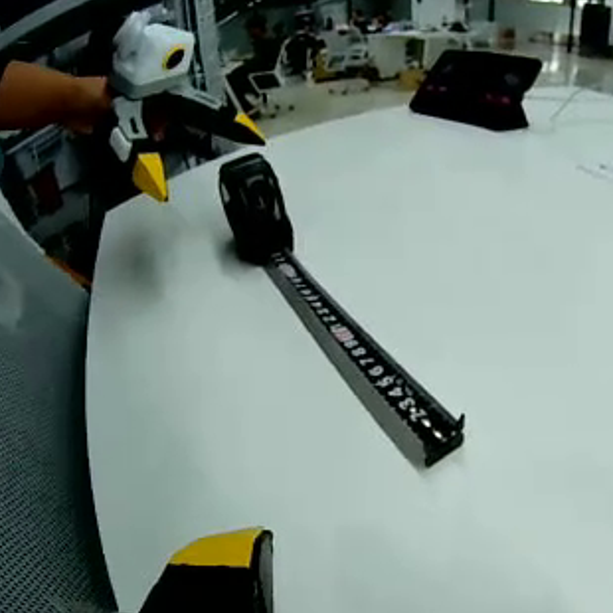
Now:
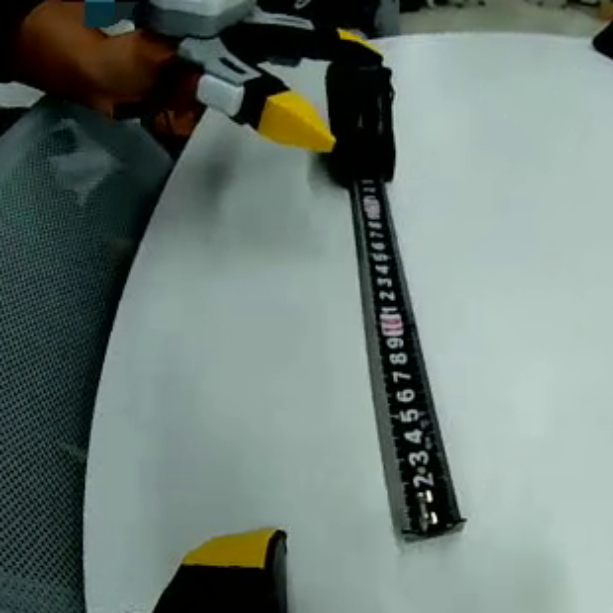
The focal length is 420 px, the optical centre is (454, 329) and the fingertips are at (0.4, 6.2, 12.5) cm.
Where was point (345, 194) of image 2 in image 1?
[260, 270]
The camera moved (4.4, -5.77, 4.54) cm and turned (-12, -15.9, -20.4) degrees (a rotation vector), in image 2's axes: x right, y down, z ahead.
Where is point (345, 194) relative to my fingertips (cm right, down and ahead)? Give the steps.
Same point in image 1: (260, 270)
Lens distortion: too large to triangulate
Depth by eye ≈ 28.2 cm
Right of the camera ≈ -7.8 cm
Down from the camera ≈ -9.6 cm
From the fingertips = (right, down, depth) - fingertips = (-7.8, -9.6, 28.2) - (0.4, 6.2, 12.5) = (-8.2, -15.8, 15.7) cm
Would the fingertips close on that exact spot? no
